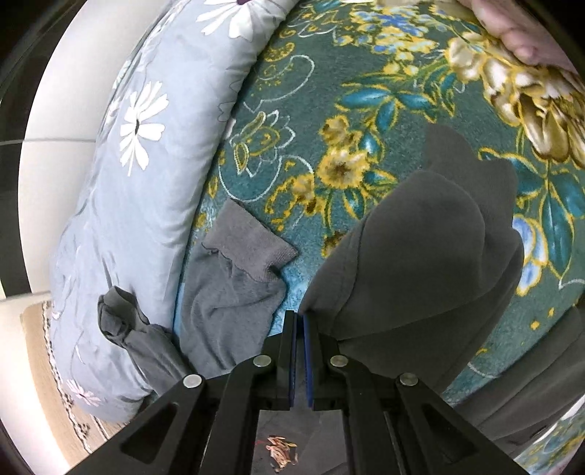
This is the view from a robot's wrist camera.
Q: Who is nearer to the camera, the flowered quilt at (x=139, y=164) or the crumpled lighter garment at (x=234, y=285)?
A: Should be the crumpled lighter garment.
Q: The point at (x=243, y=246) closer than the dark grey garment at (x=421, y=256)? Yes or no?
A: no
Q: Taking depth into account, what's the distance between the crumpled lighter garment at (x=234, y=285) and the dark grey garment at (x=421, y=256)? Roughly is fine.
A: I get 18 cm.
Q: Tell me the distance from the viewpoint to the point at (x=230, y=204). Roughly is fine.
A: About 22 cm.
